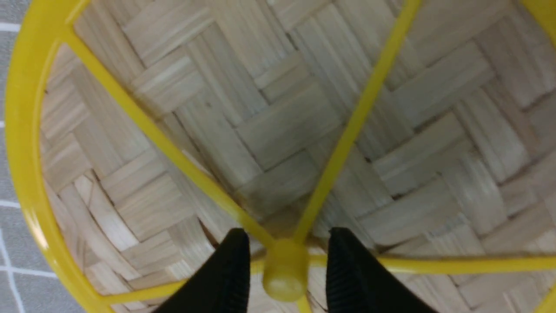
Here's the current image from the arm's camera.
Question: what is distance between the spot at pixel (257, 291) and the lid at (286, 272)
I need it in inches.
Answer: 1.3 inches

Question: what is distance between the spot at pixel (31, 40) and the spot at pixel (462, 282)
I need it in inches.
Answer: 6.4 inches

Question: what is distance between the spot at pixel (418, 209) and the spot at pixel (512, 62)
I need it in inches.
Answer: 1.9 inches

Question: what is distance between the spot at pixel (516, 141) and the spot at pixel (398, 216)
I need it in inches.
Answer: 1.5 inches

Question: Depth estimate for the spot at pixel (512, 62), please. I need it in inches.
Answer: 4.1 inches

Question: Work out how far the spot at pixel (257, 291) is from the camera's viewpoint. I need it in inches.
Answer: 5.7 inches

